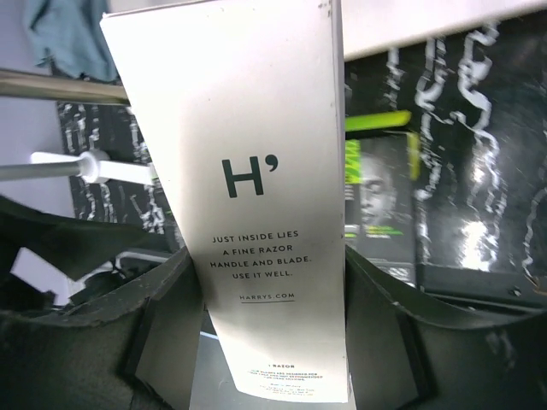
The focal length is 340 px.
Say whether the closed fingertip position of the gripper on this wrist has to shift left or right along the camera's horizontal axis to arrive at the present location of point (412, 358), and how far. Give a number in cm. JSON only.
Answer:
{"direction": "right", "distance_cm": 3.2}

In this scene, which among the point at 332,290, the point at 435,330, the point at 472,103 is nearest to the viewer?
the point at 435,330

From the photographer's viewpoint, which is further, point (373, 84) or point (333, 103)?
point (373, 84)

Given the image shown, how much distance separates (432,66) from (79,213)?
67.8cm

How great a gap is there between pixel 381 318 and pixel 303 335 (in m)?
0.049

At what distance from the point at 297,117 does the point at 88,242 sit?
0.811ft

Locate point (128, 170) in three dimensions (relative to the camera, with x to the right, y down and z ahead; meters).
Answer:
(-0.244, -0.063, 0.549)

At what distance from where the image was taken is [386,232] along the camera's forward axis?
33.2 centimetres

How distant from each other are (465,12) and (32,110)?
75.8cm

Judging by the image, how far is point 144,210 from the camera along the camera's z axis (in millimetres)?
580

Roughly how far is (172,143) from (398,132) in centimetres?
26.0

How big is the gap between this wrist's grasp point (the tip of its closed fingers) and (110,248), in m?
0.194

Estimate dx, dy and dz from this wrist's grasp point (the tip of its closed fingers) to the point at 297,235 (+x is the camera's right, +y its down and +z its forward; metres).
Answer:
(0.008, -0.010, -0.037)

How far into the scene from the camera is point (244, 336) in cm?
14.0

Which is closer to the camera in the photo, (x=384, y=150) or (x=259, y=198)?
(x=259, y=198)

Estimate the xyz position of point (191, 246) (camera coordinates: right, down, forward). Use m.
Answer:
(-0.030, 0.013, 0.119)

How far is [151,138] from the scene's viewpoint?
0.322ft

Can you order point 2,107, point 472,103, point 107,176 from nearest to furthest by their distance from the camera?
point 472,103 → point 107,176 → point 2,107

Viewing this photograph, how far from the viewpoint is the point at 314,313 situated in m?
0.129

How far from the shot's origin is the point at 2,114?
2.046 ft

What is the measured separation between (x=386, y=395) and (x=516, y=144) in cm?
31.4

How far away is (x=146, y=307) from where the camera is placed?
8.1 centimetres

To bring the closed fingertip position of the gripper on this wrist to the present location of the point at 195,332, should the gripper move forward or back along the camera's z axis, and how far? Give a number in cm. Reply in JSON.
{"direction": "back", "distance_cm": 2.2}

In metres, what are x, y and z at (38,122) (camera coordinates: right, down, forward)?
(-0.487, -0.176, 0.677)

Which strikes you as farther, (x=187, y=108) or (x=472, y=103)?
(x=472, y=103)

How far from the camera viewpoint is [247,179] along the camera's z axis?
10.3 centimetres

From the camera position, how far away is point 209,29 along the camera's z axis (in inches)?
3.22
